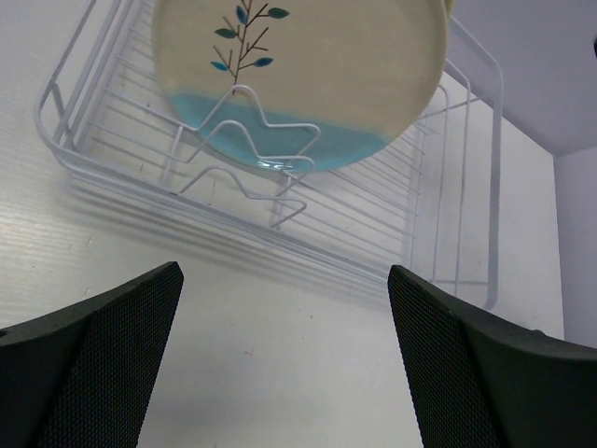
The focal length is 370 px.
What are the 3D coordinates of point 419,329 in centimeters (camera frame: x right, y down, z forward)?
(3.7, 3.1, 11.1)

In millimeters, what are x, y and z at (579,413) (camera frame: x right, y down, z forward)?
(41, 27, 53)

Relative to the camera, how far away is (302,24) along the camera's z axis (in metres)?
0.237

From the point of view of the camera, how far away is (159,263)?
29.7cm

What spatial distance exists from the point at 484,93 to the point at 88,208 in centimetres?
64.9

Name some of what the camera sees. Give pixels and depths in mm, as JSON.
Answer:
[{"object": "rack", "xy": [448, 187], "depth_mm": 540}, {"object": "sprig plate", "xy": [298, 84], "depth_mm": 273}]

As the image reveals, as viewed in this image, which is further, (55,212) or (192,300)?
(192,300)

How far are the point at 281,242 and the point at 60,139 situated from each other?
8.00 inches

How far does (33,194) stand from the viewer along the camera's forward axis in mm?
256

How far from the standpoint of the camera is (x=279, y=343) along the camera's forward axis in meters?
0.348

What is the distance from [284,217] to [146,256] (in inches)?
5.37

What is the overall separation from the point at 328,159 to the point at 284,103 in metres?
0.071

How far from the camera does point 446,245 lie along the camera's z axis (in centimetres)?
51.7

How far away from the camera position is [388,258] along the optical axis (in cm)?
44.7

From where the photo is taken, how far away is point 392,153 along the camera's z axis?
479 mm

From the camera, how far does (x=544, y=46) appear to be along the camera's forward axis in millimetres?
530

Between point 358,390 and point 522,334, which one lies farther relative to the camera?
point 358,390

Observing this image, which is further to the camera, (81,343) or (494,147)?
(494,147)
